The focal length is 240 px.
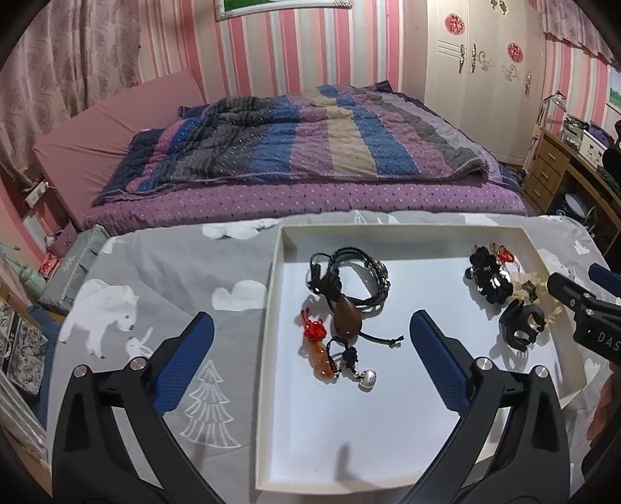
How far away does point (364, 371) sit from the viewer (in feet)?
0.574

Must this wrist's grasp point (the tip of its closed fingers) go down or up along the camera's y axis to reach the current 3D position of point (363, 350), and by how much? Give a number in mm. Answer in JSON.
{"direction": "down", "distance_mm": 54}

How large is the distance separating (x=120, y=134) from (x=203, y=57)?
4.885ft

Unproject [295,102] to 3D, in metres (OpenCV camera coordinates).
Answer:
(-0.110, -1.092, 1.577)

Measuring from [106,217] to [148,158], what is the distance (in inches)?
16.89

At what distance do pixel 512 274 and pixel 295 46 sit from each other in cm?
262.7

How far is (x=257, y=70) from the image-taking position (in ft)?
6.516

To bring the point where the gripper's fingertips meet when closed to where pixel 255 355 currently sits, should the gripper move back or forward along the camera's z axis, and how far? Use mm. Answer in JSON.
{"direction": "forward", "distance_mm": 61}

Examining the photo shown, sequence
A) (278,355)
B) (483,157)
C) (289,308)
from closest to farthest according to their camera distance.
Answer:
(278,355)
(289,308)
(483,157)

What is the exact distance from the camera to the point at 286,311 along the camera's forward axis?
0.220 m

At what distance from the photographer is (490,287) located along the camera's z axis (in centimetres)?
20.2

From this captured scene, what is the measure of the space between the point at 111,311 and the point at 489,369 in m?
0.349

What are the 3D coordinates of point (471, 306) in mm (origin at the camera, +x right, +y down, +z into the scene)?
(172, 63, 207)

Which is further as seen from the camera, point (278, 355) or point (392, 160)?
point (392, 160)

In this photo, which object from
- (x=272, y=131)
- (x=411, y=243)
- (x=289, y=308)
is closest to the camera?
(x=289, y=308)

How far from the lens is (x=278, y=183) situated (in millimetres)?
869

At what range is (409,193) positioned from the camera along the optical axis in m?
0.811

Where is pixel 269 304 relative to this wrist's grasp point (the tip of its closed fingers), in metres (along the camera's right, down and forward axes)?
(-0.033, 0.012, 0.060)

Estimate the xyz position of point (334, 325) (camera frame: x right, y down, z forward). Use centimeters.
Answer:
(2.2, 6.8, 20.1)

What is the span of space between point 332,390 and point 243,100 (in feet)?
5.386

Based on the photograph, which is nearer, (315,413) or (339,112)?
(315,413)

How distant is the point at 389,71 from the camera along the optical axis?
1.959 meters

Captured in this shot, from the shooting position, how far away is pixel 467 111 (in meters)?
1.654

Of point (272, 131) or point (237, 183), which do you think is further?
point (272, 131)

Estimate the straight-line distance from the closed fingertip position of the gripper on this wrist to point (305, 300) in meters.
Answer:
0.099

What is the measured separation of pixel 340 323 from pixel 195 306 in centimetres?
14.7

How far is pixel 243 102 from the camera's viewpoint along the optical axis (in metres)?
1.322
